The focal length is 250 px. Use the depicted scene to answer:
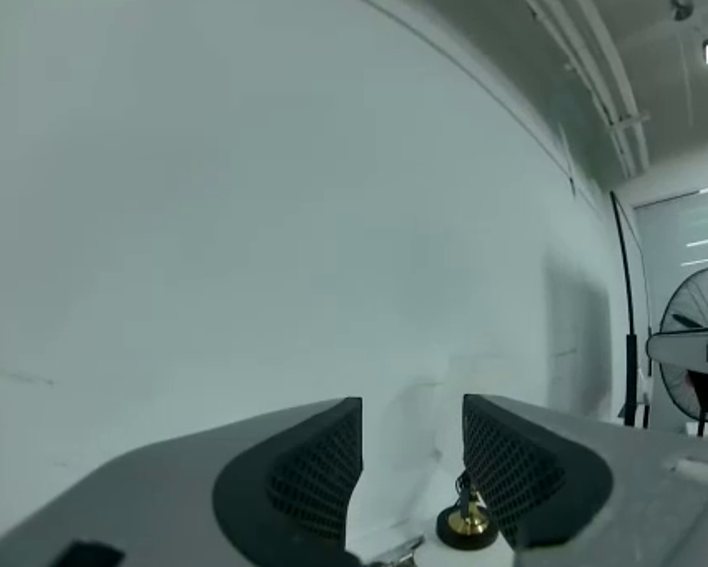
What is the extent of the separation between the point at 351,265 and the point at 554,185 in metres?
1.32

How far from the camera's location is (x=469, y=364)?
1.310ft

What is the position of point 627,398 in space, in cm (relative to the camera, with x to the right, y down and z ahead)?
(92.5, 44.3, 51.2)

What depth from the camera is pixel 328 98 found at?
48.0 cm

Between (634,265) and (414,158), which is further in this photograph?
(634,265)

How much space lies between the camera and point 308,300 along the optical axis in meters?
0.42

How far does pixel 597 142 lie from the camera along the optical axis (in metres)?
1.82

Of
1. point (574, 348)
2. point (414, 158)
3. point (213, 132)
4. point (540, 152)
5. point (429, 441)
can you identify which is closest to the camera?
point (213, 132)

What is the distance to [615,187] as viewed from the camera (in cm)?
167.6

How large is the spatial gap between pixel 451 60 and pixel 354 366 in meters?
1.12

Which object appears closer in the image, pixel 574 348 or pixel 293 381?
pixel 293 381

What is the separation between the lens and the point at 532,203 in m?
0.85

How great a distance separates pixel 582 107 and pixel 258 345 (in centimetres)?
382.7

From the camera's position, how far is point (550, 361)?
768 millimetres

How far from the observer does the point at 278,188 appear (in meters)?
0.42

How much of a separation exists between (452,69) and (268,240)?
0.95 m

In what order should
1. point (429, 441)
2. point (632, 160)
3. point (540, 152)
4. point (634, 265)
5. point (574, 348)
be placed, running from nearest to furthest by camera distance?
point (429, 441) → point (574, 348) → point (540, 152) → point (634, 265) → point (632, 160)

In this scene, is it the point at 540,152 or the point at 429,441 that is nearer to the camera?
the point at 429,441

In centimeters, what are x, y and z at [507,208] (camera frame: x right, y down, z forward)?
(53.0, -26.6, 74.2)

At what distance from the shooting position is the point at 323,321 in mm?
430

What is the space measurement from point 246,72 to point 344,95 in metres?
0.22

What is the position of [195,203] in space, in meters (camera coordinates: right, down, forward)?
(-0.249, -0.117, 0.364)

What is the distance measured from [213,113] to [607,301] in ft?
8.00
